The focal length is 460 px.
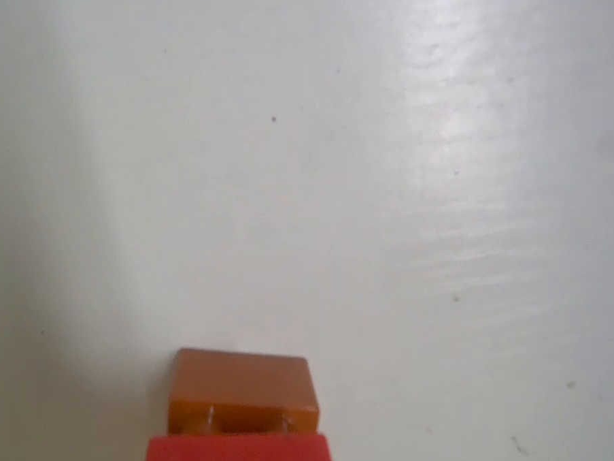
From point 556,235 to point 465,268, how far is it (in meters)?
0.021

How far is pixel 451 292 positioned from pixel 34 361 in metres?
0.101

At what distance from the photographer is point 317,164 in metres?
0.100

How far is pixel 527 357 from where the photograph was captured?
4.73 inches

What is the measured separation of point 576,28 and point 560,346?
68 millimetres

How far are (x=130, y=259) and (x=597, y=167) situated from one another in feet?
0.343

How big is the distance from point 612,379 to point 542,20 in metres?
0.084

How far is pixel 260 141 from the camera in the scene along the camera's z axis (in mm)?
97

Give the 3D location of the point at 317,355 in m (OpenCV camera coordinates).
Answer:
(0.002, 0.029, 0.112)

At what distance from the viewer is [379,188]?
10.3 centimetres

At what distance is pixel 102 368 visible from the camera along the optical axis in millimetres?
104

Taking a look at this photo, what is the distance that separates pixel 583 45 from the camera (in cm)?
10.3

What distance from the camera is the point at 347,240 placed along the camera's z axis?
0.105 meters

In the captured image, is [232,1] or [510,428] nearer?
[232,1]

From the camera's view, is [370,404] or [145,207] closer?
[145,207]

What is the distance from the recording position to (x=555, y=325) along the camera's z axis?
0.119m

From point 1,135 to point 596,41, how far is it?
124 mm

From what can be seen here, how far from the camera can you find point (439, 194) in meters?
0.106

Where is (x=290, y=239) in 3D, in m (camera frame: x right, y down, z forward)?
(-0.004, 0.002, 0.103)

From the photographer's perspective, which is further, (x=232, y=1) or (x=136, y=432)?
(x=136, y=432)

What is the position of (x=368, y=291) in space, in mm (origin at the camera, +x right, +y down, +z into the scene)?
(14, 13, 109)
